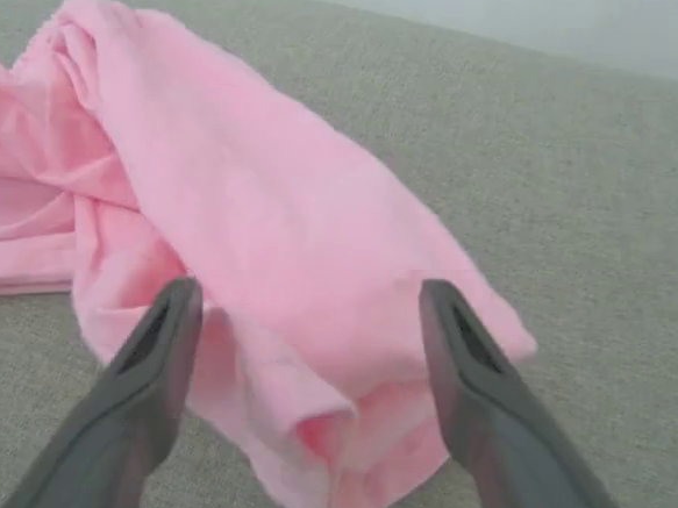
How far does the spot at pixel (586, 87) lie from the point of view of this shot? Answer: 345 mm
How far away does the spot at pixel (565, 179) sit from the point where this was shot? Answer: 286 mm
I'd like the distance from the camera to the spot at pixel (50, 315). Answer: 214 mm
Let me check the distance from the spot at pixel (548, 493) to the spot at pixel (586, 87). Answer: 328 mm
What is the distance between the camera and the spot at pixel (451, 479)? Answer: 191 mm
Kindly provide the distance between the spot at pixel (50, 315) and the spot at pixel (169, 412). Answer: 153 mm
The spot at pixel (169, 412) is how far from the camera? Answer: 86 mm
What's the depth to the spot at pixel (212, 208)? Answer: 158 mm
